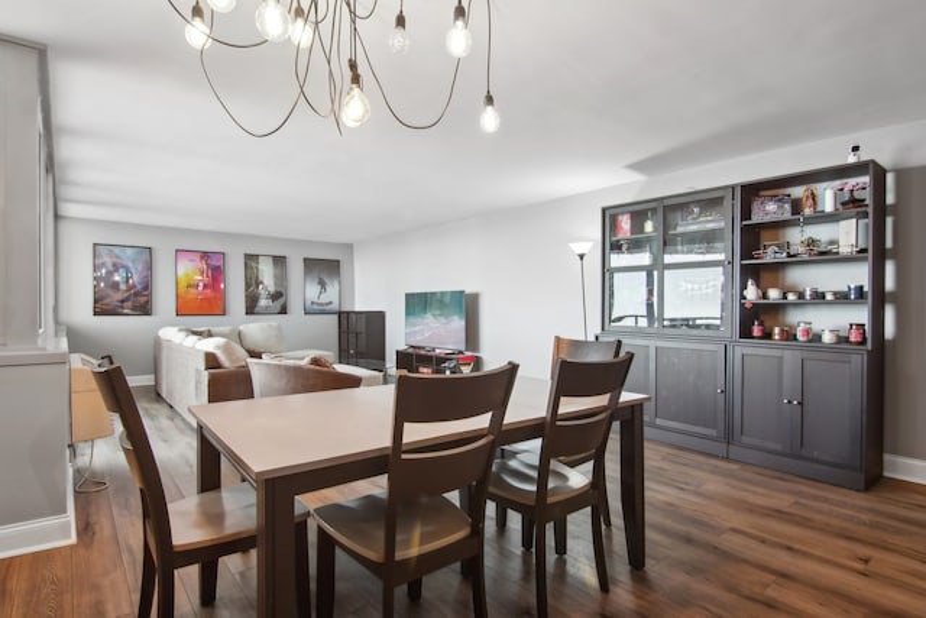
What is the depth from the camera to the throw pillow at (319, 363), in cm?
367.6
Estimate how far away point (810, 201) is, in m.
3.431
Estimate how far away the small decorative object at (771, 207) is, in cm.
358.8
